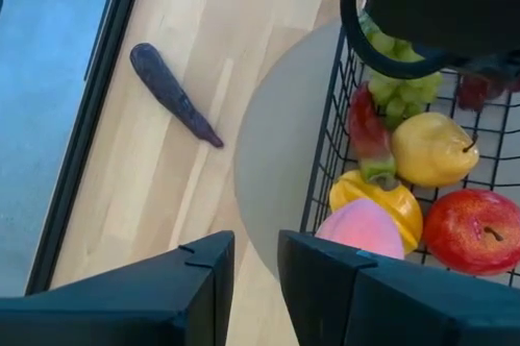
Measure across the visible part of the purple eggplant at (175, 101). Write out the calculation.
Actual size ~ 14.4 cm
Edges: (135, 45), (202, 139)
Apparent size = sqrt((202 - 135)**2 + (139 - 45)**2) = 115 px
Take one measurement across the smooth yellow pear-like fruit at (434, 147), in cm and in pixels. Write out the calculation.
Actual size ~ 7.2 cm
Edges: (425, 112), (444, 185)
Apparent size = sqrt((444 - 425)**2 + (185 - 112)**2) = 75 px
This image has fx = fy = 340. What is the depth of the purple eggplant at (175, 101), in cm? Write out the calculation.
Distance from the camera = focal length * actual size / apparent size = 340 * 14.4 / 115 = 42.6 cm
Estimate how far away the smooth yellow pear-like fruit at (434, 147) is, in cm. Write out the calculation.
Distance from the camera = focal length * actual size / apparent size = 340 * 7.2 / 75 = 32.6 cm
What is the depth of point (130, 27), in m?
0.458
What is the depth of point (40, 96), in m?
1.471
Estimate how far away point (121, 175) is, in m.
0.448
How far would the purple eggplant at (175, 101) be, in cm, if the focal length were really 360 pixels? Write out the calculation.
Distance from the camera = focal length * actual size / apparent size = 360 * 14.4 / 115 = 45.1 cm
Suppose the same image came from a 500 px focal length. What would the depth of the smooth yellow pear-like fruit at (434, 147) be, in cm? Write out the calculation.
Distance from the camera = focal length * actual size / apparent size = 500 * 7.2 / 75 = 48.0 cm
